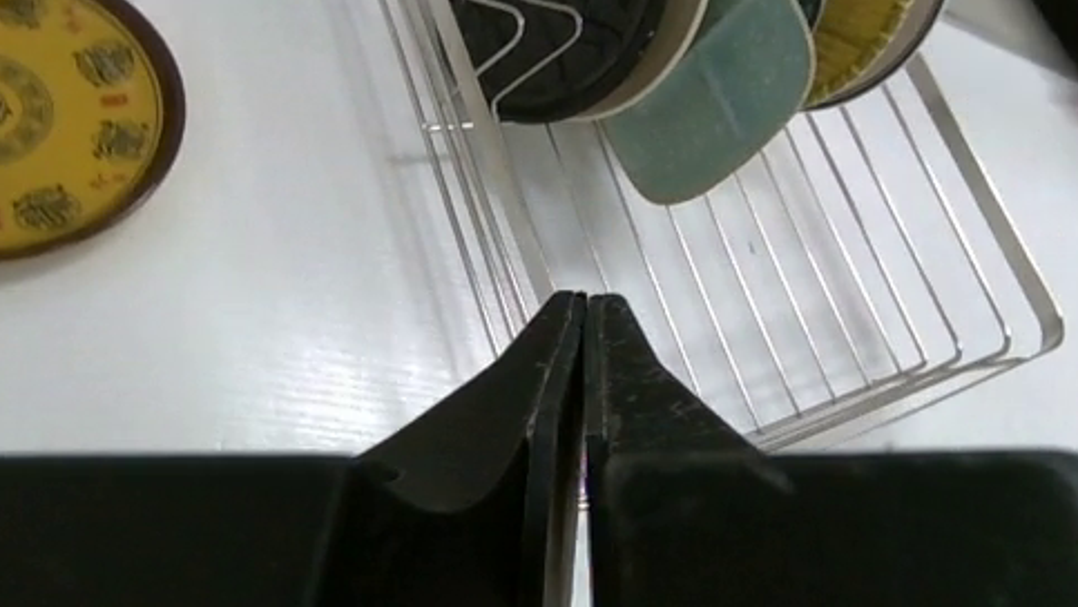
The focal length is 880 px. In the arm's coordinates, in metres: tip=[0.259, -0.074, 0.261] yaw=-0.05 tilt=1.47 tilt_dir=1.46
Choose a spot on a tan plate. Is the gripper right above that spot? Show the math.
Tan plate: pixel (39, 88)
Spot straight below the gripper: (294, 561)
Error right in the image ≈ -0.141 m
Error up in the image ≈ 0.176 m
Image right, in the arm's axes = (cos(yaw), sin(yaw)) = (cos(-0.05), sin(-0.05)) = (0.999, -0.050)
Image up, in the arm's axes = (-sin(yaw), cos(yaw)) = (0.050, 0.999)
Move = error right × image right + error up × image up = -0.141 × (0.999, -0.050) + 0.176 × (0.050, 0.999) = (-0.132, 0.183) m
Target = tip + move = (0.259, -0.074) + (-0.132, 0.183) = (0.127, 0.109) m
Distance to move = √((-0.132)² + 0.183²) = 0.226 m
Lined up (within 0.02 m)? 0.226 ≥ 0.02, so no
